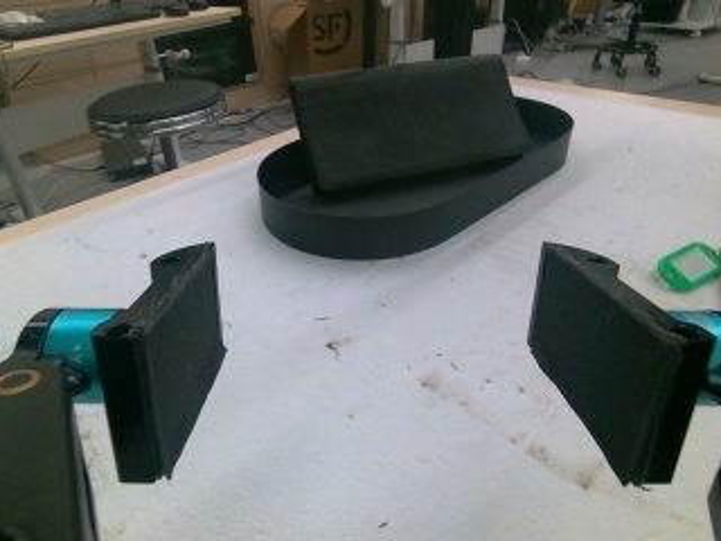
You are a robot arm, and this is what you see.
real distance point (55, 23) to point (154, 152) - 0.780 meters
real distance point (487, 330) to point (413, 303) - 0.042 meters
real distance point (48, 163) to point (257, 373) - 2.249 meters
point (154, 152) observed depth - 2.027 meters
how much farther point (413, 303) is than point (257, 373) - 0.041 meters
